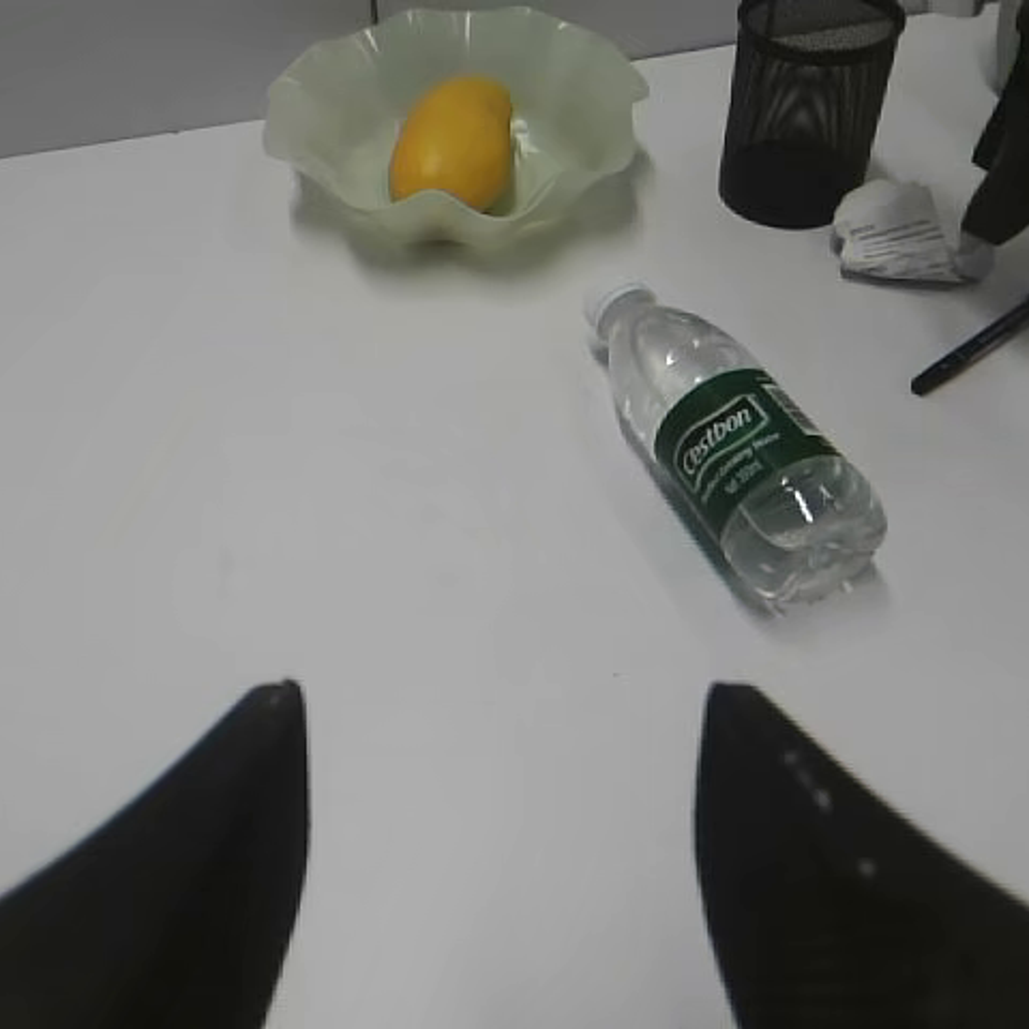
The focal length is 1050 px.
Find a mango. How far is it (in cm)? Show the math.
Pixel: (451, 144)
Endpoints: (400, 133), (510, 147)
Apparent span = √((510 - 400)² + (147 - 133)²) = 111 px
True span ≈ 6.1 cm
Depth = focal length · true span / apparent span = 1050 · 6.1 / 111 = 57.7 cm
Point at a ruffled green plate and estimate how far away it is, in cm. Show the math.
Pixel: (329, 110)
Endpoints: (264, 131), (633, 131)
Apparent span = 633 - 264 = 369 px
True span ≈ 19.9 cm
Depth = focal length · true span / apparent span = 1050 · 19.9 / 369 = 56.6 cm
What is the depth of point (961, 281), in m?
0.54
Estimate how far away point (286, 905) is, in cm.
11.1
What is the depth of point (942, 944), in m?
0.07
